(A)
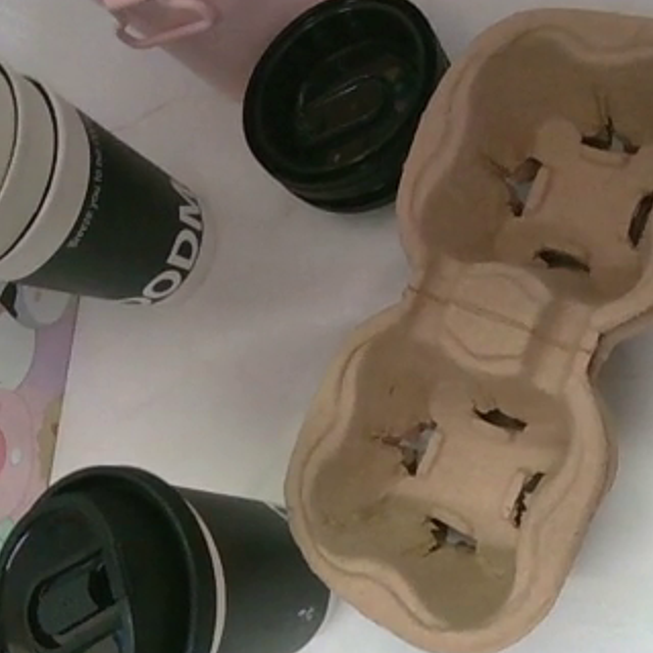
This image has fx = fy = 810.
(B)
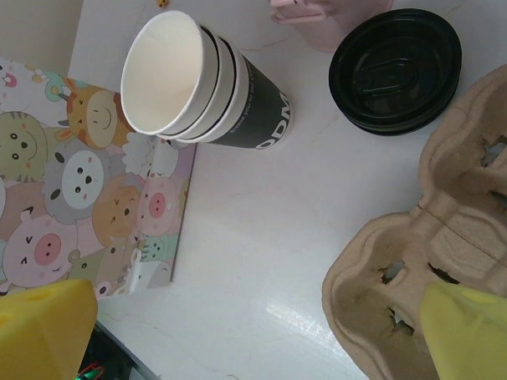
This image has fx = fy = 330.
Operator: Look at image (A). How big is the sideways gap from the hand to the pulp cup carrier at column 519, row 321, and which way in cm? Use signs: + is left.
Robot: -4.4
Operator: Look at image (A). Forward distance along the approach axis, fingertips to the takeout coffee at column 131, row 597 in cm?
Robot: 10.6
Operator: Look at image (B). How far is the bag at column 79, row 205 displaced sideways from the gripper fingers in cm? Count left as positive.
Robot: +15.6
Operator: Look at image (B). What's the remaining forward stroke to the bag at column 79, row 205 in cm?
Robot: 17.6
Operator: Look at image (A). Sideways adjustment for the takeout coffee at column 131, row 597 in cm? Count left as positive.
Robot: +7.2
